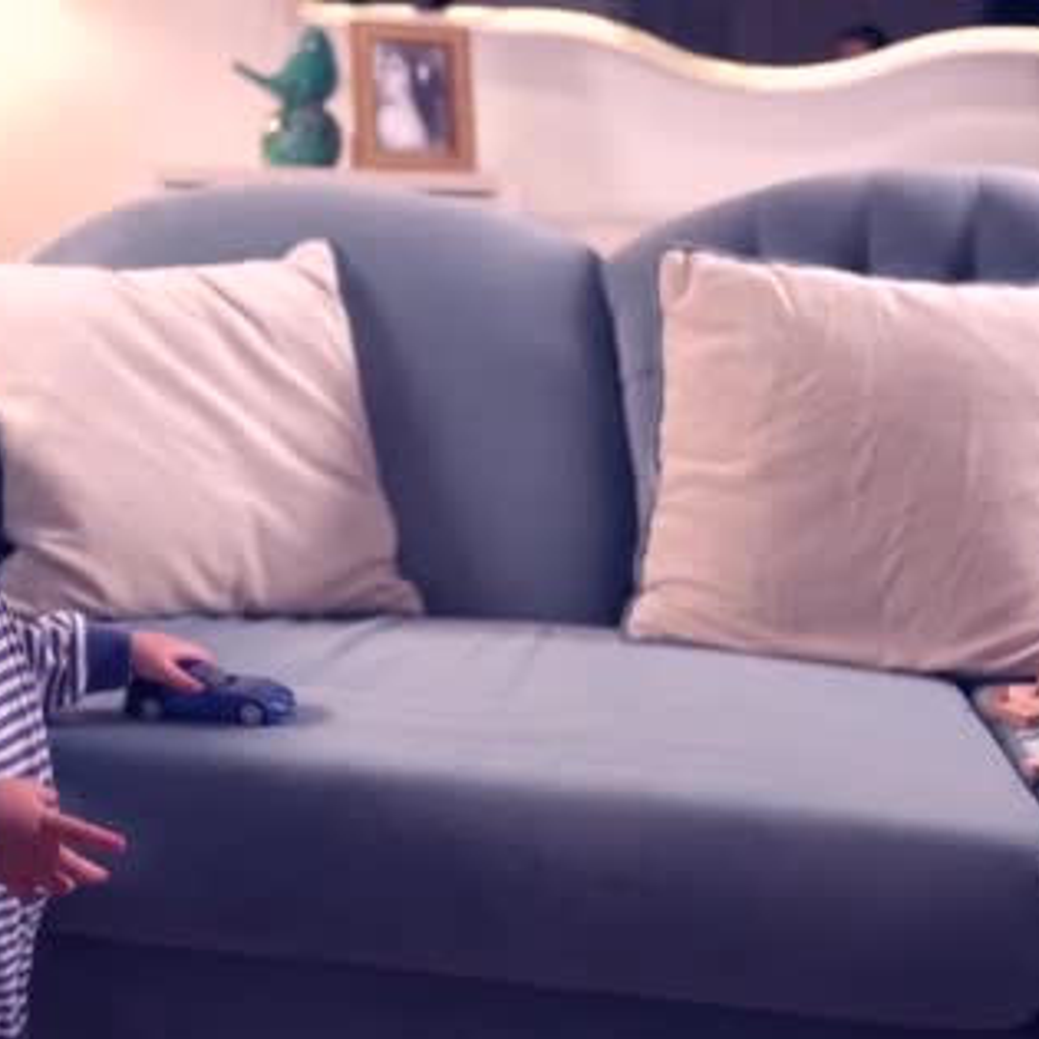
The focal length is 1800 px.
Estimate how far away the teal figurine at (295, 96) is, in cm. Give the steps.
Opposite edges: (309, 26), (309, 167)
Actual size ≈ 22.7 cm
Size in pixels = 167 - 26 = 141 px
Depth = focal length * actual size / size in pixels = 1800 * 22.7 / 141 = 289.8 cm
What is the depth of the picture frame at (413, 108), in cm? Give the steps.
Opposite edges: (410, 18), (410, 171)
Actual size ≈ 24.8 cm
Size in pixels = 171 - 18 = 153 px
Depth = focal length * actual size / size in pixels = 1800 * 24.8 / 153 = 291.8 cm
